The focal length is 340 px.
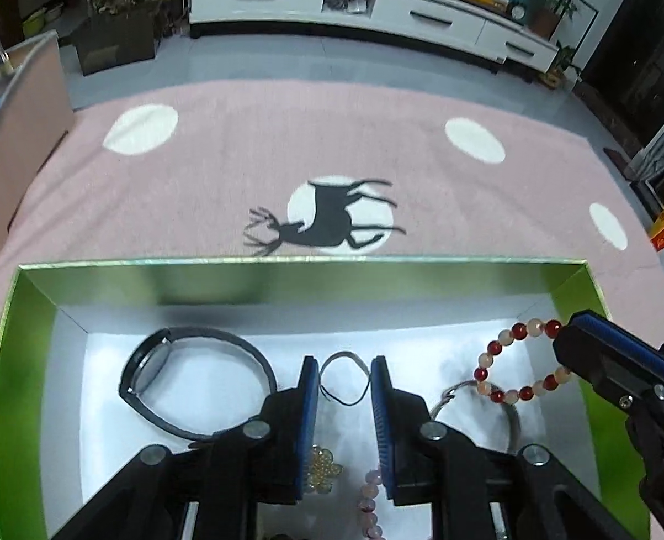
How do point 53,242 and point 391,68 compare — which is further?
point 391,68

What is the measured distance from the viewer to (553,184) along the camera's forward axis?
308 mm

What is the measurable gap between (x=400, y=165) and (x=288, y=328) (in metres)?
0.171

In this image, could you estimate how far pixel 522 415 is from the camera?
0.169 meters

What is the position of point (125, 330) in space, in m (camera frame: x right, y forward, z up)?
(-0.105, 0.147, -0.030)

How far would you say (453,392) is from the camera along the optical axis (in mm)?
172

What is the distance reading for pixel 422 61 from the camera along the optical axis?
1.433 meters

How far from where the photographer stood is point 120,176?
0.700 feet

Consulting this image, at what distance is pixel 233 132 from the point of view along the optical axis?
0.831 ft

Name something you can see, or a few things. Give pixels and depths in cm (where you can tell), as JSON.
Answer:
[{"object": "pink deer blanket", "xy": [343, 150], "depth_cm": 26.3}, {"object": "black watch", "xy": [200, 377], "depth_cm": 15.5}, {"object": "silver bangle", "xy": [507, 408]}, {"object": "thin grey ring", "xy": [343, 357]}, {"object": "green box", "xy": [288, 261], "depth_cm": 11.5}, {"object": "pink bead bracelet", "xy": [376, 526]}]

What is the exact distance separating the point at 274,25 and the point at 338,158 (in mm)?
1499

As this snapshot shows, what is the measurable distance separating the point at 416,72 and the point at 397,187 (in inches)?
56.19

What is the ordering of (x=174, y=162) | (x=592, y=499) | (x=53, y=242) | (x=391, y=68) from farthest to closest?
(x=391, y=68), (x=174, y=162), (x=53, y=242), (x=592, y=499)

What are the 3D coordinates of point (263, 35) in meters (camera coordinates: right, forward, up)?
(-0.337, 1.316, 1.118)

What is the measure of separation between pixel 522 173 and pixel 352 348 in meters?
0.267

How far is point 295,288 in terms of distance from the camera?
0.429 ft

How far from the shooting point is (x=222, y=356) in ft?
0.531

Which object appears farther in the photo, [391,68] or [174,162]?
[391,68]
